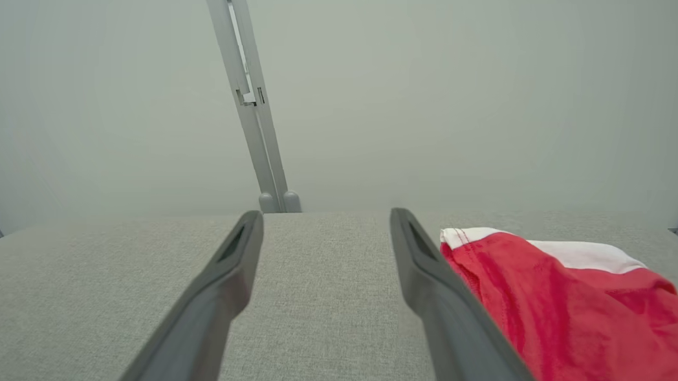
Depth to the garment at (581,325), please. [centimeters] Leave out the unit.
19.9
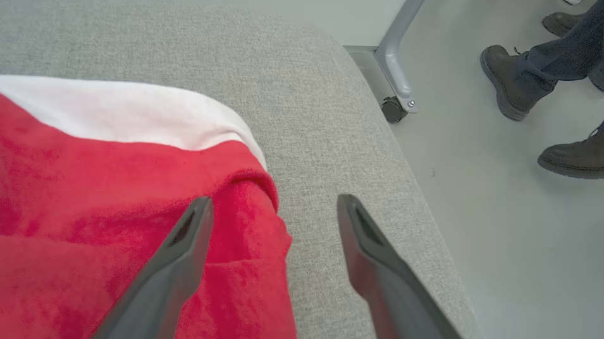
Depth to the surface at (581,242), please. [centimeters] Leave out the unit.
122.7
